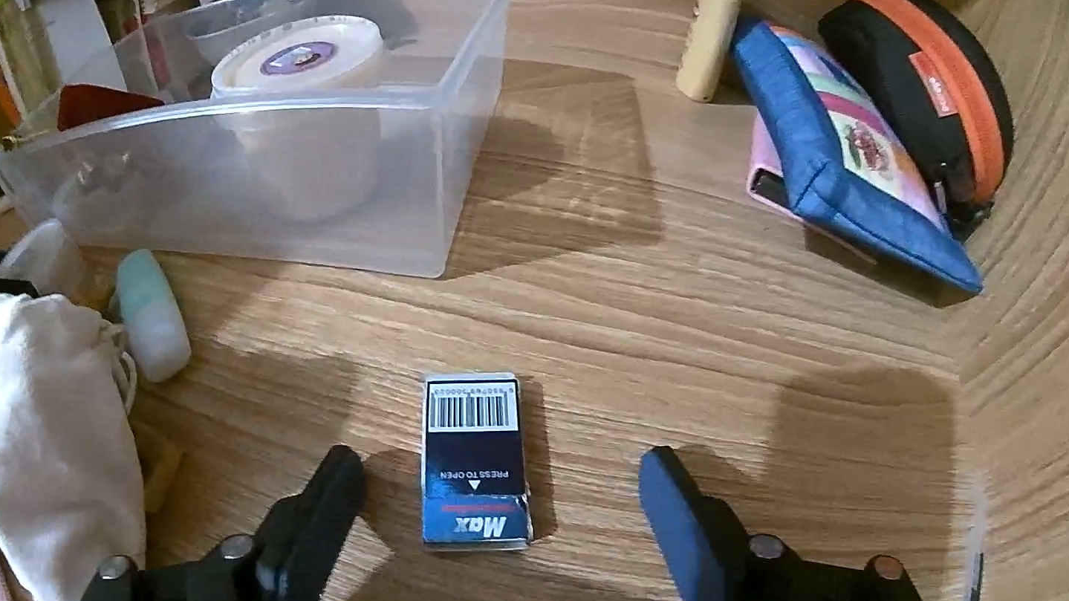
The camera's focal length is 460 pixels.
(1) For a two-finger grasp, how wide is the small blue staple box, in m?
Solution: Around 0.027 meters.
(2) Range to the small blue staple box, in m?
Solution: Around 0.115 meters.
(3) In this picture, how far from the camera is the blue pouch, in m?
Solution: Around 0.126 meters.
